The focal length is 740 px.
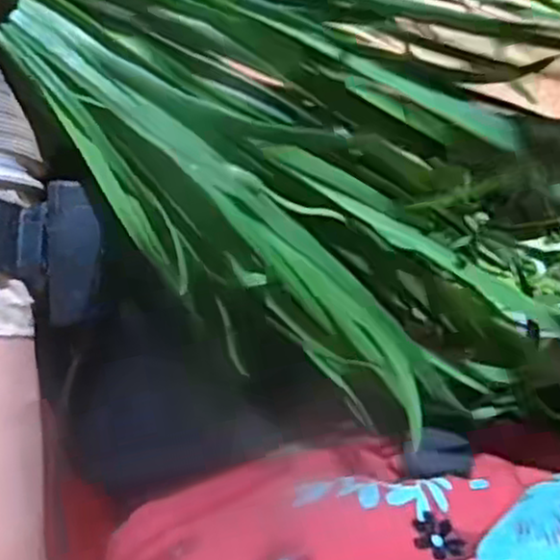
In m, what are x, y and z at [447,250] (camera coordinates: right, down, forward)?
(0.073, -0.015, 0.345)

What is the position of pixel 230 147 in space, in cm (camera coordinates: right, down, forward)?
(-2.4, -6.2, 34.1)

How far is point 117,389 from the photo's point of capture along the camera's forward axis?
1.339 feet

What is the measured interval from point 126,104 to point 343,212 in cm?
11.2

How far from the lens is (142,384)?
41.5 cm

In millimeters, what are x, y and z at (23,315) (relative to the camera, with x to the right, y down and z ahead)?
(-124, 17, 351)

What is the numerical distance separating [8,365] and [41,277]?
0.044 m

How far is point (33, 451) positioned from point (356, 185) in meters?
0.195

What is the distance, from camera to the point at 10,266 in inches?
13.51

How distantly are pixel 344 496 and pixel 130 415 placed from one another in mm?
181

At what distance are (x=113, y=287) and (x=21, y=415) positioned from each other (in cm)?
8.4

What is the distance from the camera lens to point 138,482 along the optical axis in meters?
0.418

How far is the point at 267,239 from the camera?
350 mm

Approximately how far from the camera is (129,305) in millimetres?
403

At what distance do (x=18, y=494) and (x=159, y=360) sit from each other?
108 millimetres

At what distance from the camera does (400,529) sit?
0.255m

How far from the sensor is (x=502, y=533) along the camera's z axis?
0.258 metres

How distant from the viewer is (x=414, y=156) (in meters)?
0.351
